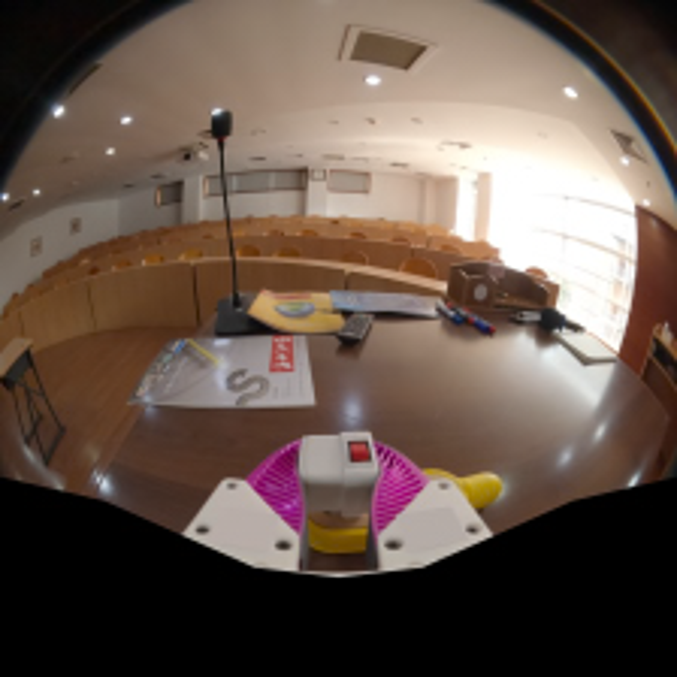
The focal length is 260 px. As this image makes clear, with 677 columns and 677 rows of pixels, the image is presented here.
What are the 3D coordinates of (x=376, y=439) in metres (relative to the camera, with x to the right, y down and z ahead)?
(0.042, 0.115, 0.281)

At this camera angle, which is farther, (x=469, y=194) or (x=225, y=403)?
(x=469, y=194)

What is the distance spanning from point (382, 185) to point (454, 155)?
317.4cm

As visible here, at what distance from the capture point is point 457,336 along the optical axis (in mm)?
551

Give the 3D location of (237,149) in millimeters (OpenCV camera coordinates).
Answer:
(-1790, -3305, 3502)

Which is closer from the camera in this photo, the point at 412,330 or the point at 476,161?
the point at 412,330

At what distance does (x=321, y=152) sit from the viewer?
4.212 meters

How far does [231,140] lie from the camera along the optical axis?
289.4 cm

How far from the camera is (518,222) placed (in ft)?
14.197

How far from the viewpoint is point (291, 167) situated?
18.734 feet

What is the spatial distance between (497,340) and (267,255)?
337.9 cm

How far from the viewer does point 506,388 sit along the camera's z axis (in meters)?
0.370

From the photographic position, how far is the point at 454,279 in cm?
75.5

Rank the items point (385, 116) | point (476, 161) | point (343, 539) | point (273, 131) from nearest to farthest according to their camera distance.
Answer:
point (343, 539)
point (385, 116)
point (273, 131)
point (476, 161)

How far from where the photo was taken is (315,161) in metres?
5.057

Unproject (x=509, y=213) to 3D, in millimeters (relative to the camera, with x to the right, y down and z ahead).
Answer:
(3757, -2742, 4432)

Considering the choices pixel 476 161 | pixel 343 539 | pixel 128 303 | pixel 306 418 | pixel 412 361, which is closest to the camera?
pixel 343 539

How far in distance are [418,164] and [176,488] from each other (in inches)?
247.84

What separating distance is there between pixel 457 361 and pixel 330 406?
0.262 meters

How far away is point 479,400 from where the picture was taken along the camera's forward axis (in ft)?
1.130

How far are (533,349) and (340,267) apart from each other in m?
1.723

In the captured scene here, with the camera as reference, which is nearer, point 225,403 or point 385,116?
point 225,403

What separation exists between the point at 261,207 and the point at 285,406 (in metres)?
7.357
